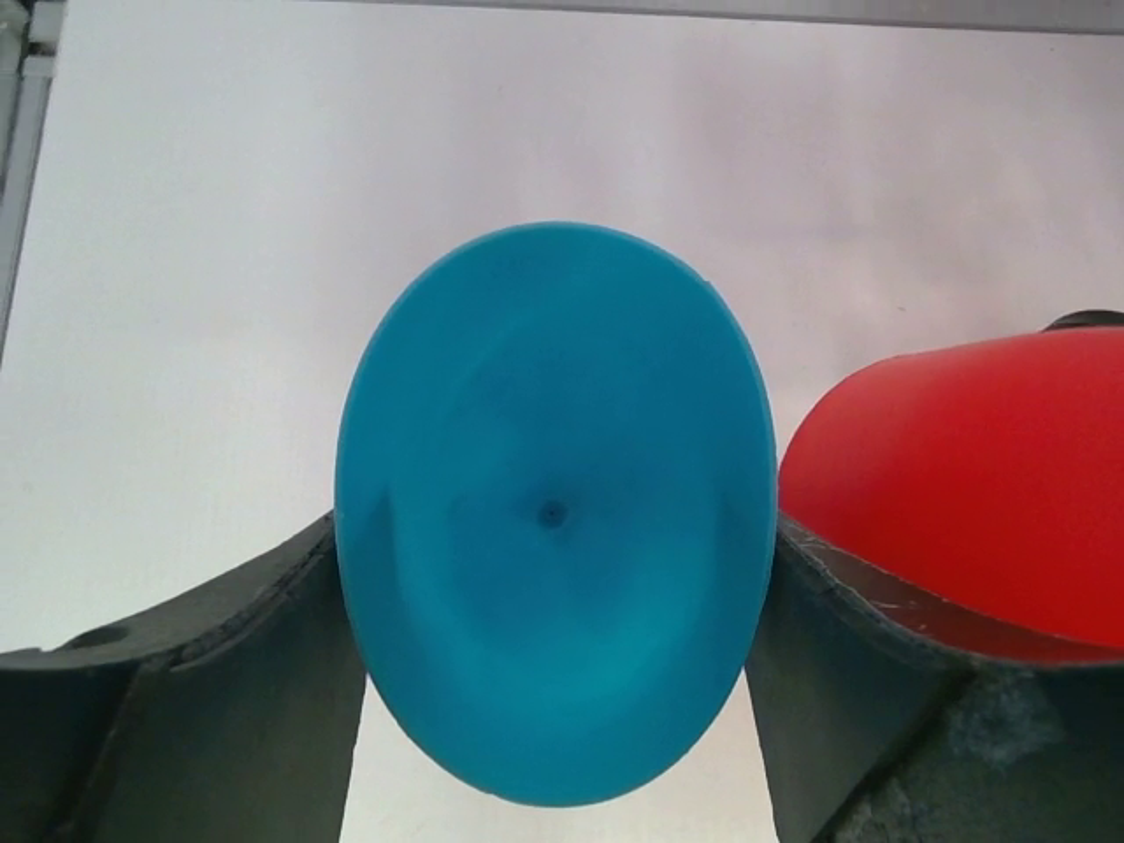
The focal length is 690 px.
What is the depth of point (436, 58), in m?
0.311
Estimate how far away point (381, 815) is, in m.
0.252
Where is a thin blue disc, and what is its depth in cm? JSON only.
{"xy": [555, 461], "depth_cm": 13.4}
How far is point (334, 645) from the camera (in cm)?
11.0
